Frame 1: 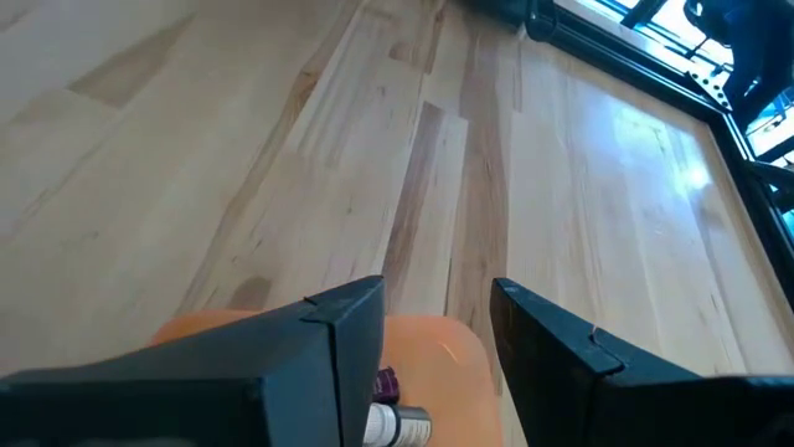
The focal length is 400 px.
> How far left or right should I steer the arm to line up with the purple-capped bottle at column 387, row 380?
left: 0.7 inches
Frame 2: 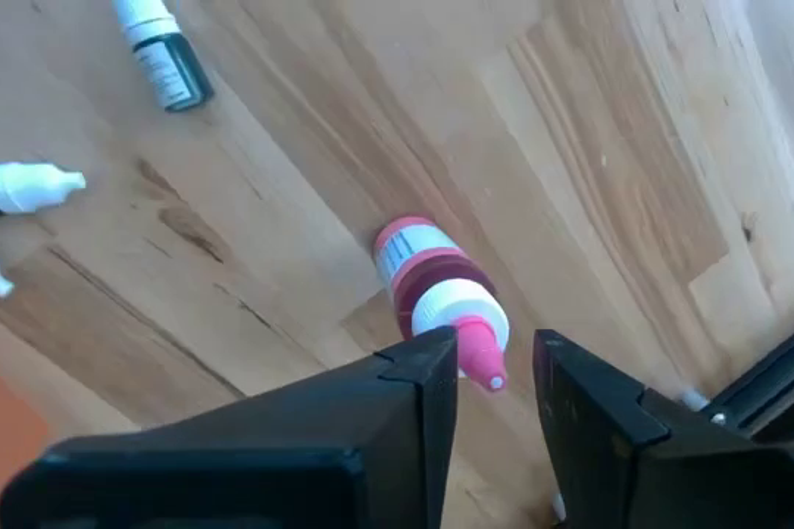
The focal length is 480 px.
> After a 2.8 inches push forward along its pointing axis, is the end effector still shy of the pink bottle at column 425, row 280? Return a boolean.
false
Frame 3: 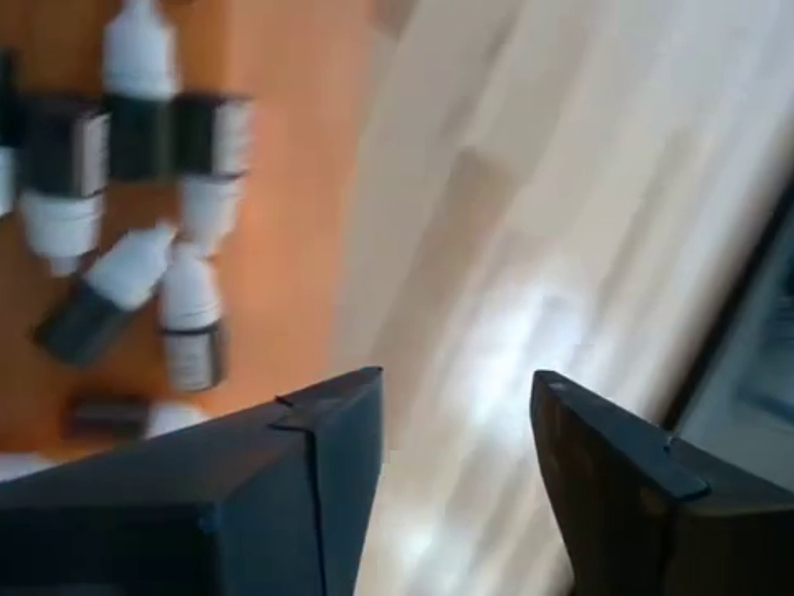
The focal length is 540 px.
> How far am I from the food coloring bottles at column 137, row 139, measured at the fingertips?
about 4.3 inches
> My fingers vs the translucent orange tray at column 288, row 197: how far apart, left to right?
left: 2.1 inches
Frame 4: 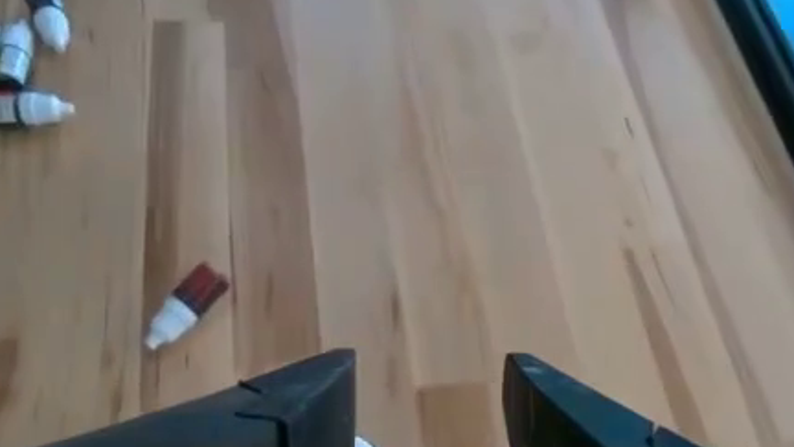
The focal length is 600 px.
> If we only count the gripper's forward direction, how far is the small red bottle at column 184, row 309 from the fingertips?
about 6.4 inches
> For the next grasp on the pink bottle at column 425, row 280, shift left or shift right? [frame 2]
left
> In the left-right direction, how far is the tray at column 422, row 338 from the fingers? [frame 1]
left: 0.1 inches
